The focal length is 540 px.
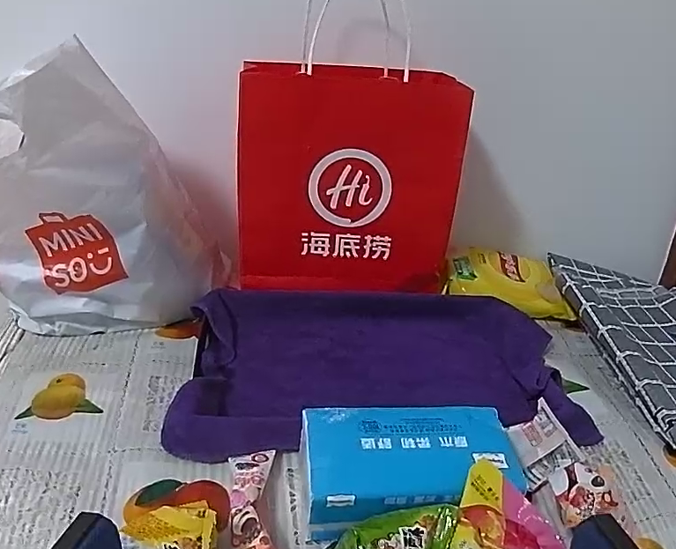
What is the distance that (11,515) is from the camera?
33.3 cm

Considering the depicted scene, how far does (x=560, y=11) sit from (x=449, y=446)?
56.8cm

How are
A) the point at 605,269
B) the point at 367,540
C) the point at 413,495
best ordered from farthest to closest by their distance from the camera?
1. the point at 605,269
2. the point at 413,495
3. the point at 367,540

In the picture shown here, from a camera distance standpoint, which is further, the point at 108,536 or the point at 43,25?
the point at 43,25

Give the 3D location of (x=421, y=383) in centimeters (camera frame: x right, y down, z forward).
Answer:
(8.2, 10.6, 51.8)

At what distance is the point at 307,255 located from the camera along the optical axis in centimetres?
58.4

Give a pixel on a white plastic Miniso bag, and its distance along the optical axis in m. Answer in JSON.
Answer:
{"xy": [66, 211], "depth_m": 0.464}

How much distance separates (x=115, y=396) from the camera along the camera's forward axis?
46.7cm

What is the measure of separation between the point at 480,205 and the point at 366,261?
0.723ft

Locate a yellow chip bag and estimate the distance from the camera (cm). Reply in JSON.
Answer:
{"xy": [502, 281], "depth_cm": 65.3}

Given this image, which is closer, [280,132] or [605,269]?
[280,132]

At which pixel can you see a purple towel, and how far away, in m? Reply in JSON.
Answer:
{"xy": [357, 360], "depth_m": 0.543}

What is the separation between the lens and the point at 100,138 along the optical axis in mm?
443

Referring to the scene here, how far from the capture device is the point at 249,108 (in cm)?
50.1

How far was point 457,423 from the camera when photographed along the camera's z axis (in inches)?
15.25

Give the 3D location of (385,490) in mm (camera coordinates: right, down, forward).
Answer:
(31, 140, 333)

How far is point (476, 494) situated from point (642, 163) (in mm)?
621

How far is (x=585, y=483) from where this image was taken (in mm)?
344

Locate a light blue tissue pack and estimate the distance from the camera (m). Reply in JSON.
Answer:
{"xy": [401, 466], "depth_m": 0.347}

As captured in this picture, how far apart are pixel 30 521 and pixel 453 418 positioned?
338 millimetres

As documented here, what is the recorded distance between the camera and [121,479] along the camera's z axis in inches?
15.05
